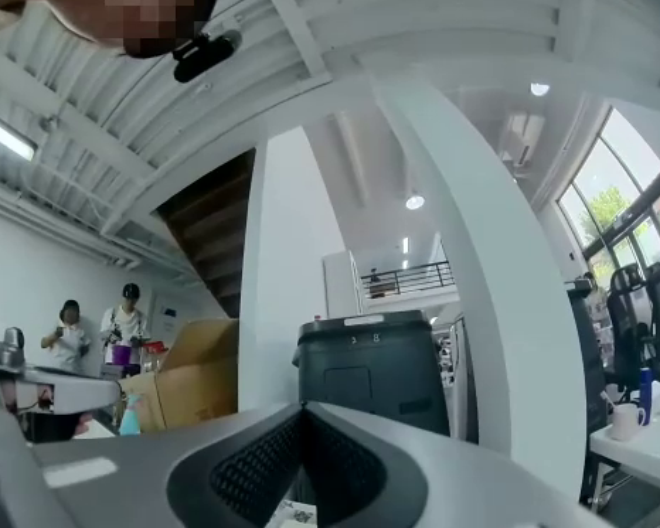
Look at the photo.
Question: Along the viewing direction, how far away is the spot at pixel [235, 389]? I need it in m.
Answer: 0.85 metres.

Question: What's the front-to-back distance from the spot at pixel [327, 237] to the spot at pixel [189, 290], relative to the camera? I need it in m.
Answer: About 0.83 metres.

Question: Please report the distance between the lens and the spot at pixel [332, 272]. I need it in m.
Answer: 1.95 metres.

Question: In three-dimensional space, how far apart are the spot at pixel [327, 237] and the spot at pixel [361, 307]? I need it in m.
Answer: About 0.97 metres apart.

